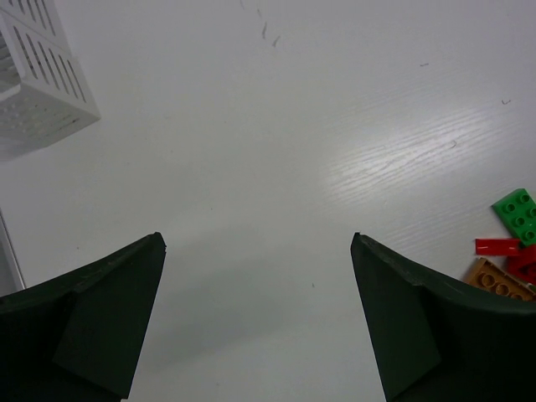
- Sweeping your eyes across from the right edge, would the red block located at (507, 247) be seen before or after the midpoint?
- Before
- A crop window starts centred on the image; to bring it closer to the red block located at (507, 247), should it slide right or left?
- Right
